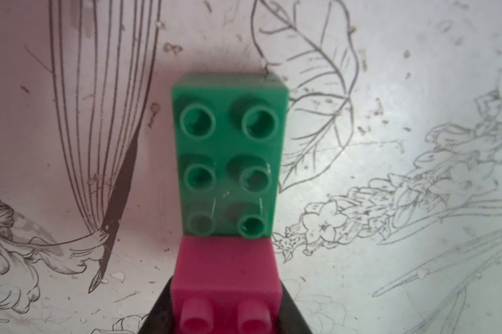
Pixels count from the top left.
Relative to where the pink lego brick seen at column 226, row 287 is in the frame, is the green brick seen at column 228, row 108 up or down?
Up.
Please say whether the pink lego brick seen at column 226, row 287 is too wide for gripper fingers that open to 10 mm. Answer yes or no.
Yes.
